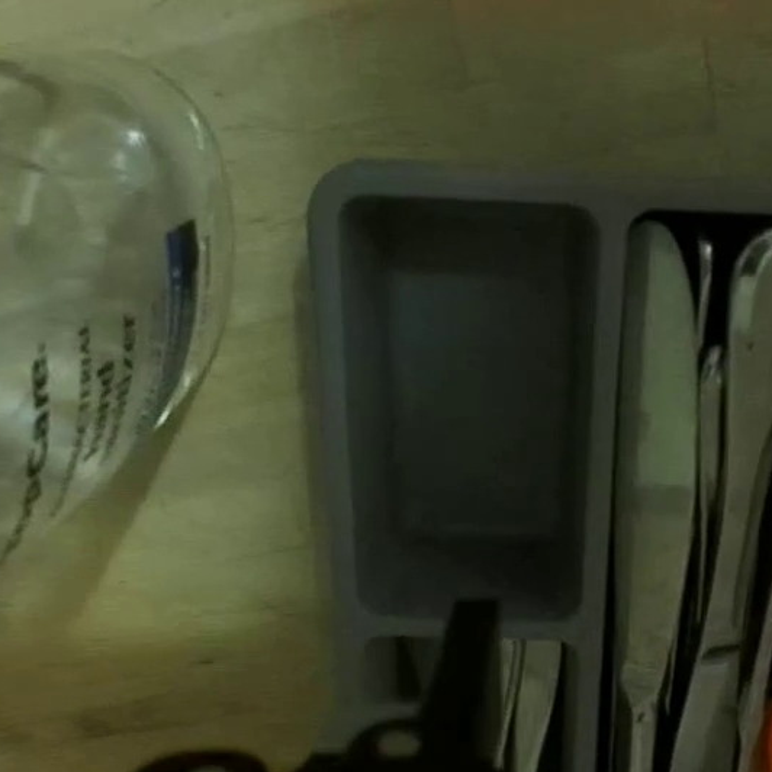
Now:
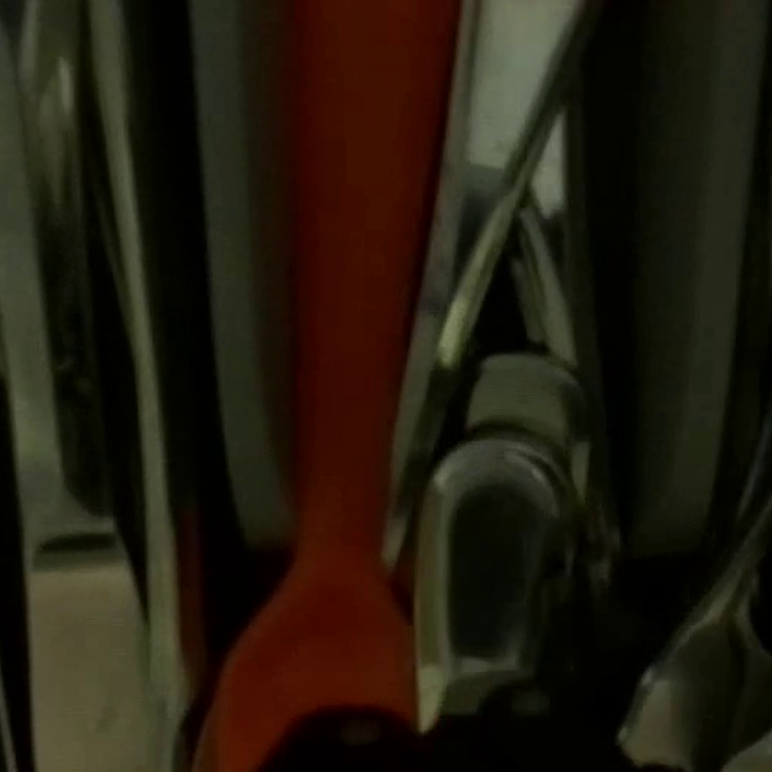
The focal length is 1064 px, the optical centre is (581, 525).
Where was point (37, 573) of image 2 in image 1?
[700, 664]
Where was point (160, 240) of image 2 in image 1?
out of view
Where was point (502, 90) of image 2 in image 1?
out of view
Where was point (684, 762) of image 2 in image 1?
out of view
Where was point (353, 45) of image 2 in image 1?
out of view
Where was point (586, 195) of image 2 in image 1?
out of view
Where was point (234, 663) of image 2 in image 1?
out of view
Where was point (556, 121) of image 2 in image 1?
out of view
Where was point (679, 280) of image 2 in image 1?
out of view
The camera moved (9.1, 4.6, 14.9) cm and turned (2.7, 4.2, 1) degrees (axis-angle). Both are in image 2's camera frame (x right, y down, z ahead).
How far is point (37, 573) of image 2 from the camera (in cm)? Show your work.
Match in image 1: (700, 664)
Lens distortion: small
Without the rotation = (700, 664) rotated by (-2.7, -4.2, -1) degrees = (625, 713)
Disparity in x = 625 - 37 = 588 px
Pixels from centre = 625 - 581 = 44 px
Depth = (focal length * move right - pixels from centre * move ahead) / disparity = (1064 * 9.1 - 44 * 14.9) / 588 = (9682.4 - 655.6) / 588 = 9026.8 / 588 = 15.4 cm
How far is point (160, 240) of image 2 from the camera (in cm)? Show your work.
Match in image 1: out of view, so can't triangulate
Depth by eye ≈ 13.5 cm
